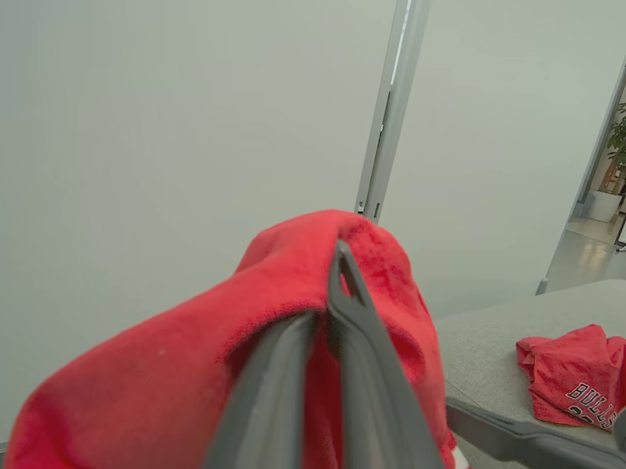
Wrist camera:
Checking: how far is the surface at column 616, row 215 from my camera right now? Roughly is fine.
About 425 cm.
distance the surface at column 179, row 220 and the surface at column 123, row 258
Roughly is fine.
About 10 cm.
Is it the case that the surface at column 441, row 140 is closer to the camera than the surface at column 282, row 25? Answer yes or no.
No.
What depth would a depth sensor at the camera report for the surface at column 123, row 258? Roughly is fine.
About 57 cm.
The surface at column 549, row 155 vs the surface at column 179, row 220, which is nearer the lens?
The surface at column 179, row 220.
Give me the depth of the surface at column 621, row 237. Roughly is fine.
About 369 cm.
